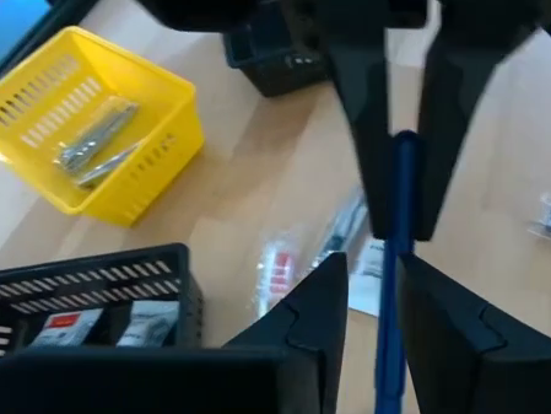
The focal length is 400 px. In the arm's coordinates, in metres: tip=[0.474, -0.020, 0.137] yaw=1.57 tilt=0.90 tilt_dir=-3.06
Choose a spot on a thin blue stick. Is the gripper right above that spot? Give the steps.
Thin blue stick: pixel (390, 361)
Going straight down, the gripper lands at: (375, 357)
Offset right in the image ≈ 0.005 m
Offset up in the image ≈ -0.020 m
Image right, in the arm's axes = (cos(yaw), sin(yaw)) = (cos(1.57), sin(1.57)) = (0.001, 1.000)
Image up, in the arm's axes = (-sin(yaw), cos(yaw)) = (-1.000, 0.001)
Move = offset right * image right + offset up * image up = 0.005 * (0.001, 1.000) + (-0.020) * (-1.000, 0.001) = (0.020, 0.005) m
Goal = tip + move = (0.474, -0.020) + (0.020, 0.005) = (0.494, -0.015) m
Distance to move = sqrt(0.020^2 + 0.005^2) = 0.021 m
Lined up (within 0.02 m)? 0.021 >= 0.02, so no
